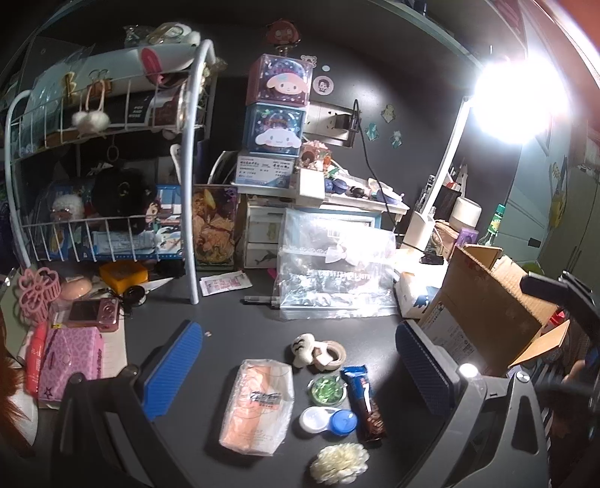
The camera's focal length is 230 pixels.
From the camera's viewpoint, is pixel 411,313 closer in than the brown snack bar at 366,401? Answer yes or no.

No

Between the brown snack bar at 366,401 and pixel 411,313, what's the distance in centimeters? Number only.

20.0

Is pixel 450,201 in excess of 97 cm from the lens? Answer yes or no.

No

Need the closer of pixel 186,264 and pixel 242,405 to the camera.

pixel 242,405

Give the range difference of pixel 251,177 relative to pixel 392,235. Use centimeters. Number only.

-6.1

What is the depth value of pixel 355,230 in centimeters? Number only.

39.4

